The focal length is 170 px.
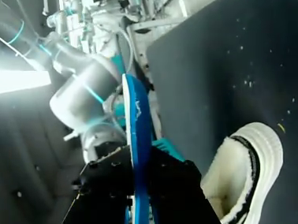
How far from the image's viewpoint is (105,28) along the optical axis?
4151mm

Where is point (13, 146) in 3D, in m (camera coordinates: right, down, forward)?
(-2.432, 0.737, 2.249)

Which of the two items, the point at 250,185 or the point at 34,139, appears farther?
the point at 34,139

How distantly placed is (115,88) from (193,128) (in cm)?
21.0

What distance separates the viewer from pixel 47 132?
11.729 feet

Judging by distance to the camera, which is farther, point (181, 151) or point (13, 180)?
point (13, 180)

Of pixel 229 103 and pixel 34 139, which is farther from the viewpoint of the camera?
pixel 34 139

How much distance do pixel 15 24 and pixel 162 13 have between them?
222.3 centimetres

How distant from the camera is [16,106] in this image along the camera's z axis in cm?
249.8

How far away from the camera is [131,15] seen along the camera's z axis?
3274 millimetres

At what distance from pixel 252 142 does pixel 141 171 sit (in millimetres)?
126

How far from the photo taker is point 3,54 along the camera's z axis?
2.086 m

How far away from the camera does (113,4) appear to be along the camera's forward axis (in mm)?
3008

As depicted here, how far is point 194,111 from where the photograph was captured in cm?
36.8

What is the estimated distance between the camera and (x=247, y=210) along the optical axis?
0.482 feet

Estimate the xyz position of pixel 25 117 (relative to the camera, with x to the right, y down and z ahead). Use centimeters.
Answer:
(-254.3, 21.9, 278.5)

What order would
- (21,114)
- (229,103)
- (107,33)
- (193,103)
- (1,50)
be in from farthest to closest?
(107,33), (21,114), (1,50), (193,103), (229,103)

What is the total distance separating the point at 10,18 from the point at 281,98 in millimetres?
624

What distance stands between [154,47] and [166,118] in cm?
28.3

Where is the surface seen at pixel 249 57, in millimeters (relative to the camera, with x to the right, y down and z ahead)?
(116, -58, 158)

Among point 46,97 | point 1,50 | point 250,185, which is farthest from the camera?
point 46,97

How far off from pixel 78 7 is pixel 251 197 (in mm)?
1898

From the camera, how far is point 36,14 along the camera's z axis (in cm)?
321.0
